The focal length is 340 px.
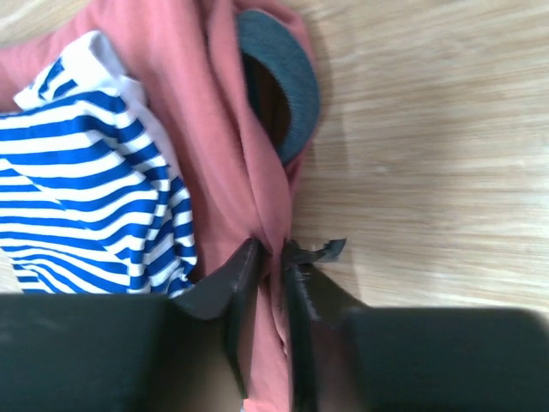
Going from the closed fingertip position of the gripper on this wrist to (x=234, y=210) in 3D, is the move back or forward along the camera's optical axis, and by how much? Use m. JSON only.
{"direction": "back", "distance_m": 0.019}

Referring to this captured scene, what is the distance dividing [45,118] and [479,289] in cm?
16.6

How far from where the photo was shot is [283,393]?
0.16 metres

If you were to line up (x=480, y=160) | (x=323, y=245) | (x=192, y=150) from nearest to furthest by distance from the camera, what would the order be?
(x=480, y=160)
(x=192, y=150)
(x=323, y=245)

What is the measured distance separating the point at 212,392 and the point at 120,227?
86 mm

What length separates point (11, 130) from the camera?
0.13 meters

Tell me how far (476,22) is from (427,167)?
0.04m

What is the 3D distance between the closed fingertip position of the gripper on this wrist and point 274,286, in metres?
0.02

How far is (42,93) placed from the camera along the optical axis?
134mm

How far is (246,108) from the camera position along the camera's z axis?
11.3cm

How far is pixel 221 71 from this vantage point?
110 millimetres

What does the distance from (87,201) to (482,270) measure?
146mm

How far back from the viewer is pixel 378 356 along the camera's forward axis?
31 mm

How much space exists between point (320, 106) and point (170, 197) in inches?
2.60

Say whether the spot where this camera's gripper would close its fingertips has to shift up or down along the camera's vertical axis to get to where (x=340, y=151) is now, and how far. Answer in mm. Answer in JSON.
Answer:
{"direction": "up", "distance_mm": 39}

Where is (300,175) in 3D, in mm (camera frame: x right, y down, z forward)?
(11, -13, 143)

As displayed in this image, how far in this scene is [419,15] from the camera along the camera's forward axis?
0.10 metres

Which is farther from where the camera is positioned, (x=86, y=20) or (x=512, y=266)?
(x=86, y=20)

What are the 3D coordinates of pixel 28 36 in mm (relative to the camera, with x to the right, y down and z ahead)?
(-154, -106, 208)

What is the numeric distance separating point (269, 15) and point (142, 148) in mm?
61

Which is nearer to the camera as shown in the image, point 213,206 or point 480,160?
point 480,160

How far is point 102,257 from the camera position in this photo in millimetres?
152

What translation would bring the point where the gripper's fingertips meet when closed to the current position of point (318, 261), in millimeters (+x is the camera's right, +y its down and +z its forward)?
(22, 8, 4)

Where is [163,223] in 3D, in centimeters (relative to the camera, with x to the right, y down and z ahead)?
(-4.4, 0.7, 13.1)

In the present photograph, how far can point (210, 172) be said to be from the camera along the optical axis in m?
0.13

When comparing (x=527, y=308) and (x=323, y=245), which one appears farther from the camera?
(x=323, y=245)

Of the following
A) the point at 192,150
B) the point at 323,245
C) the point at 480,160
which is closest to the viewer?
the point at 480,160
